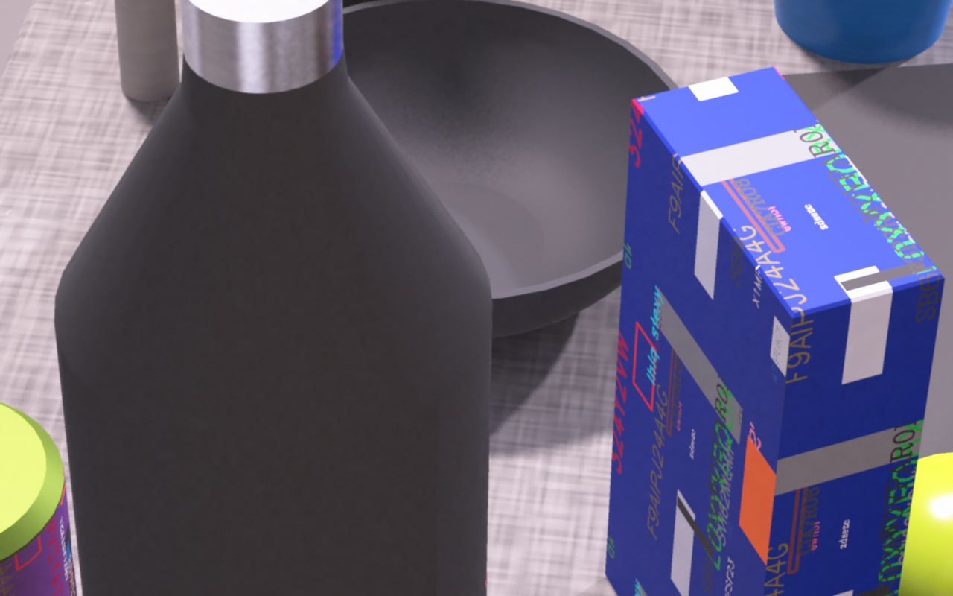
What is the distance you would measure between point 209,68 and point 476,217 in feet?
1.443

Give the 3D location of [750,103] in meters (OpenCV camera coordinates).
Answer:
(0.069, -0.049, 0.759)

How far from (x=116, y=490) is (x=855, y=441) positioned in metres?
0.214

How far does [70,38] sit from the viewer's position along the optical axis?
107.2 centimetres

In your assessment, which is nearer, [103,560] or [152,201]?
[152,201]

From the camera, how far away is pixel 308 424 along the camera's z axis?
57.2cm

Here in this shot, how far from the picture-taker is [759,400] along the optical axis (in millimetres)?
728

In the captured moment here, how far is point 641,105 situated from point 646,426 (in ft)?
0.318

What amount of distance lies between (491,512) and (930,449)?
5.32 inches

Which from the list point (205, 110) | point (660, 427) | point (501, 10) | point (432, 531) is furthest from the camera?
point (501, 10)

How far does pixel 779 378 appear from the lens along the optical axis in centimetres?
71.3

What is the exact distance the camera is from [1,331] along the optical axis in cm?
95.0

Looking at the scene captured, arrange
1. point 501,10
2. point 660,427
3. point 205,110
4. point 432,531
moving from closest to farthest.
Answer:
point 205,110, point 432,531, point 660,427, point 501,10

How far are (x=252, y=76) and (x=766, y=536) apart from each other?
9.67 inches

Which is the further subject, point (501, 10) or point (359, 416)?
point (501, 10)

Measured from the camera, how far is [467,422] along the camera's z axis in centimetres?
60.0

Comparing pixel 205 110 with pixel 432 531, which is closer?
pixel 205 110

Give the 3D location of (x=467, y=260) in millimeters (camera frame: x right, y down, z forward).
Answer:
(-2, -8, 601)

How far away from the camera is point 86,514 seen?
614mm

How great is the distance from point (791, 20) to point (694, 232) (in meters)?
0.343

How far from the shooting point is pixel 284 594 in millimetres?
598

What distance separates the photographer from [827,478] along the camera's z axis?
738mm

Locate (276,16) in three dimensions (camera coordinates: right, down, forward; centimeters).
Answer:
(-3.6, -5.1, 54.5)
